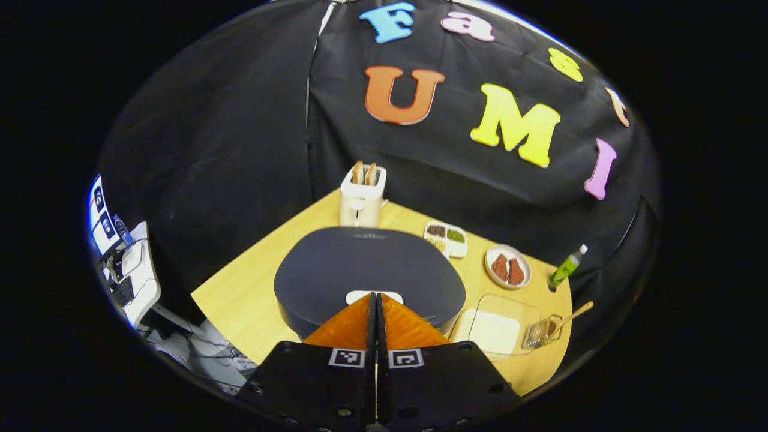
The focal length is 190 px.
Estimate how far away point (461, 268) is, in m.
0.49
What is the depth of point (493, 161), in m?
0.59
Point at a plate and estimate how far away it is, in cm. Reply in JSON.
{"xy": [497, 249], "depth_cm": 55.8}
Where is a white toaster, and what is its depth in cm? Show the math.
Pixel: (361, 195)
Endpoints: (341, 194), (382, 197)
Apparent size = sqrt((382 - 341)^2 + (197 - 194)^2) = 41 px
Physical size: about 10.8 cm
Depth = focal length * physical size / apparent size = 190 * 10.8 / 41 = 50.0 cm
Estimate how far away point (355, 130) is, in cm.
71.5
